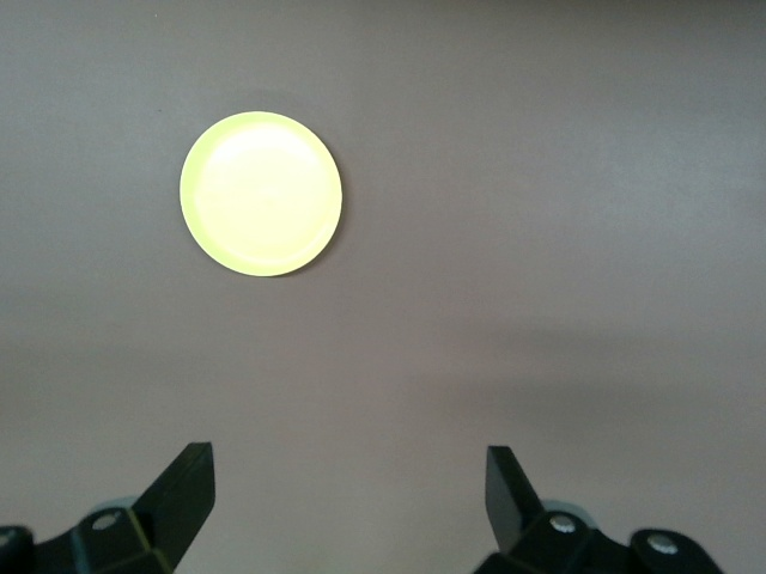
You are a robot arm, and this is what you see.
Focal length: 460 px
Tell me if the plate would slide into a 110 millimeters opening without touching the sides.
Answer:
no
